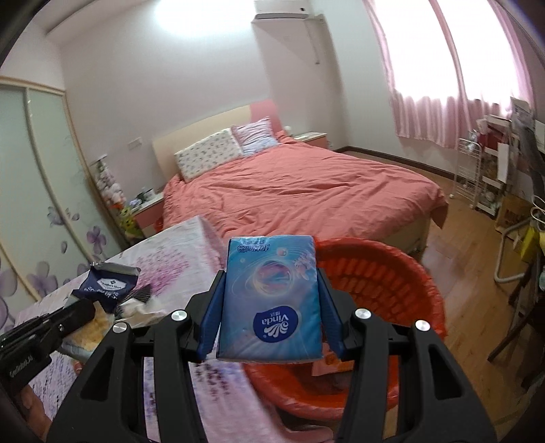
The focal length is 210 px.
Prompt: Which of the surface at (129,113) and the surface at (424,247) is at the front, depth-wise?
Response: surface at (424,247)

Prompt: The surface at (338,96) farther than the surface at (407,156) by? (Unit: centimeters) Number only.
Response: 51.7

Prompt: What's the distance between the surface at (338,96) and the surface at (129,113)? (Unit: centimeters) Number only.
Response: 282.6

